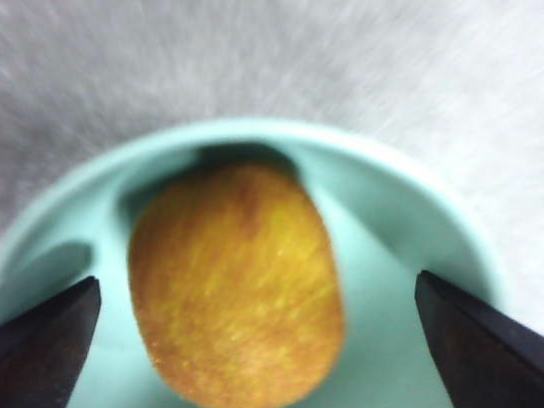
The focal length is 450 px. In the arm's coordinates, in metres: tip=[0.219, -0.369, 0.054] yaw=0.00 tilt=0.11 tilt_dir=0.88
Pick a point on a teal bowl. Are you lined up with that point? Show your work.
Teal bowl: at (396, 226)
Going straight down, the gripper lands at: (263, 286)
Offset right in the image: about 0.047 m
Offset up in the image: about 0.004 m
Image right, in the arm's axes = (cos(yaw), sin(yaw)) = (cos(0.00), sin(0.00)) = (1.000, 0.000)
Image up, in the arm's axes = (-sin(yaw), cos(yaw)) = (0.000, 1.000)
Move = offset right * image right + offset up * image up = 0.047 * (1.000, 0.000) + 0.004 * (0.000, 1.000) = (0.047, 0.004) m
Goal = tip + move = (0.219, -0.369) + (0.047, 0.004) = (0.266, -0.365) m
Distance to move = sqrt(0.047^2 + 0.004^2) = 0.047 m
Lined up (within 0.02 m)? 0.047 >= 0.02, so no
